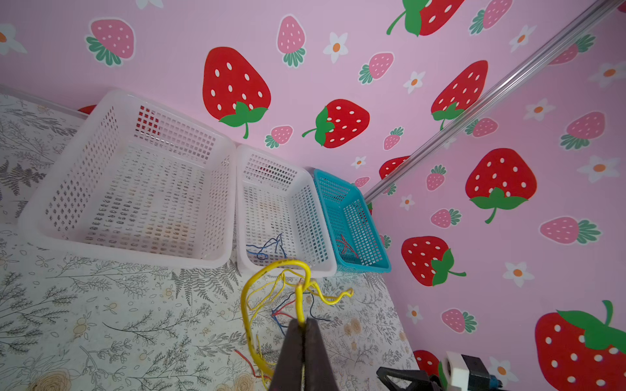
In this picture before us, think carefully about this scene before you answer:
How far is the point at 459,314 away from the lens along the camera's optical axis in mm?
702

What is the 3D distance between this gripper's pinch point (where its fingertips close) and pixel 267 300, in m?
0.459

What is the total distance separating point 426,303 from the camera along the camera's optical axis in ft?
2.572

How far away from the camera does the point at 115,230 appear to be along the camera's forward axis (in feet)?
1.325

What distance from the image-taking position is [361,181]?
968 mm

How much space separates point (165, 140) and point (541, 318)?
1.045 meters

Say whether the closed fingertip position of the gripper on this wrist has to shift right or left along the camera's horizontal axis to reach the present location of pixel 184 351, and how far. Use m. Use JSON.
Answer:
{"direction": "left", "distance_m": 0.205}

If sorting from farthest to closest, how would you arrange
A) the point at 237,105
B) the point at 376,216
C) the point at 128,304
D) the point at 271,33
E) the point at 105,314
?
the point at 376,216 → the point at 237,105 → the point at 271,33 → the point at 128,304 → the point at 105,314

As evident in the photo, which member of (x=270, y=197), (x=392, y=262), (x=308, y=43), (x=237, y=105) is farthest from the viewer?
(x=392, y=262)

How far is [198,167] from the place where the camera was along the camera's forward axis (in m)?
0.594

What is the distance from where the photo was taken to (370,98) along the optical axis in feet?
2.161

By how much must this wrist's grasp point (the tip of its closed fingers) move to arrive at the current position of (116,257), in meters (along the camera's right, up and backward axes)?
(-0.258, -0.017, -0.209)

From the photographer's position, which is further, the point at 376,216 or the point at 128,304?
the point at 376,216

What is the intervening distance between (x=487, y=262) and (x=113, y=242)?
0.949m

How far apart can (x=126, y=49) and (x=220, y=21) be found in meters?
0.196

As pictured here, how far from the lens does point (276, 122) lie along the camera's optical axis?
2.140 feet

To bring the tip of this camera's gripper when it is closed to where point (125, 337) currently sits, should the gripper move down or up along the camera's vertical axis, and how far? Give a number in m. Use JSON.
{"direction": "down", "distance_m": 0.141}

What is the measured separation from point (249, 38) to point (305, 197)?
0.414m

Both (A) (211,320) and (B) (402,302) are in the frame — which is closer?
(A) (211,320)

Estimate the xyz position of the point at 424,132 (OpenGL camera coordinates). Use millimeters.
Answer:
(449, 254, -815)

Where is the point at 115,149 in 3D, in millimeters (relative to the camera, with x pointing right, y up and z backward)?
(-404, 114, -470)

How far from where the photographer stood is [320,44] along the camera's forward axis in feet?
1.705

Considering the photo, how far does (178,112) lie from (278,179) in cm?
31.9

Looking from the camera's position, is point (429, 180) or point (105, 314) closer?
point (105, 314)

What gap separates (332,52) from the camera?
1.767ft

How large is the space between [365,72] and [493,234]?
0.594 m

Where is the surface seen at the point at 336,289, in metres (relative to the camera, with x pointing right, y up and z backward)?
(0.101, -0.244, -0.675)
